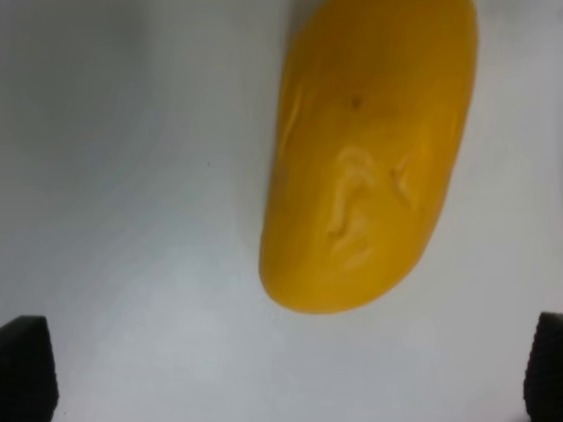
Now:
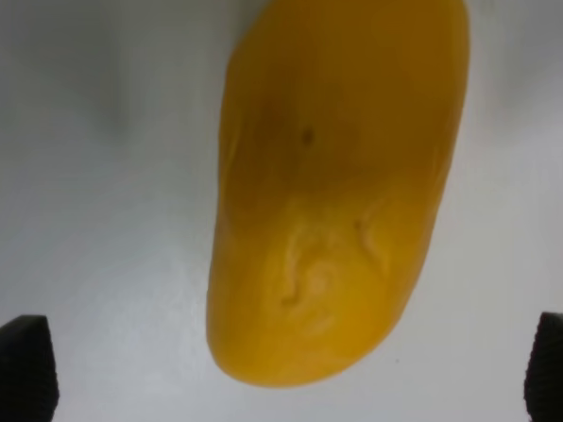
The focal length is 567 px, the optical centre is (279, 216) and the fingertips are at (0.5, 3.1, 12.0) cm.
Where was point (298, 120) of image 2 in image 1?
[349, 86]
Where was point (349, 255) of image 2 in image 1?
[386, 197]
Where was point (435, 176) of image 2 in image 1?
[454, 136]
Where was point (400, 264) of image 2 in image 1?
[426, 207]
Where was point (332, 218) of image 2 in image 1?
[373, 167]
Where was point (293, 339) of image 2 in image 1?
[340, 265]
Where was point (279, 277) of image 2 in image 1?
[328, 214]
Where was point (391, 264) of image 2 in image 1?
[419, 206]
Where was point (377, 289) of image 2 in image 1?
[408, 226]
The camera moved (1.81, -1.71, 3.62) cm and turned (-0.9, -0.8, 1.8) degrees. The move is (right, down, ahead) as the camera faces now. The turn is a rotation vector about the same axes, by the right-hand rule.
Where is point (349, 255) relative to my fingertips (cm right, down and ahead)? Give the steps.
Match in image 1: (386, 197)
Lens distortion: small
With the camera's turn undone = (386, 197) rotated by (0.9, 0.8, -1.8) degrees = (394, 185)
Parallax in y = 185 - 255 = -70 px
Pixels from centre = 185 - 216 = -31 px
Depth = (focal length * move down - pixels from centre * move ahead) / parallax = (567 * (-1.71) - (-31) * 3.62) / (-70) = (-969.57 - (-112.22)) / (-70) = -857.35 / (-70) = 12.2 cm
Right of the camera = (x - centre x) * depth / focal length = (349 - 279) * 12.2 / 567 = 1.5 cm
Down from the camera = (y - centre y) * depth / focal length = (255 - 216) * 12.2 / 567 = 0.8 cm
From the fingertips = (right, down, depth) - fingertips = (1.5, 0.8, 12.2) - (0.5, 3.1, 12.0) = (1.0, -2.3, 0.2) cm
If I closed now, would that point be between the fingertips? no
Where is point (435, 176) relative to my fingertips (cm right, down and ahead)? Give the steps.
Match in image 1: (454, 136)
Lens distortion: small
With the camera's turn undone = (454, 136) rotated by (0.9, 0.8, -1.8) degrees = (460, 121)
Parallax in y = 121 - 176 = -55 px
Pixels from centre = 121 - 216 = -95 px
Depth = (focal length * move down - pixels from centre * move ahead) / parallax = (567 * (-1.71) - (-95) * 3.62) / (-55) = (-969.57 - (-343.9)) / (-55) = -625.67 / (-55) = 11.4 cm
Right of the camera = (x - centre x) * depth / focal length = (435 - 279) * 11.4 / 567 = 3.1 cm
Down from the camera = (y - centre y) * depth / focal length = (176 - 216) * 11.4 / 567 = -0.8 cm
From the fingertips = (right, down, depth) - fingertips = (3.1, -0.8, 11.4) - (0.5, 3.1, 12.0) = (2.6, -3.9, -0.6) cm
If I closed now, would that point be between the fingertips? no
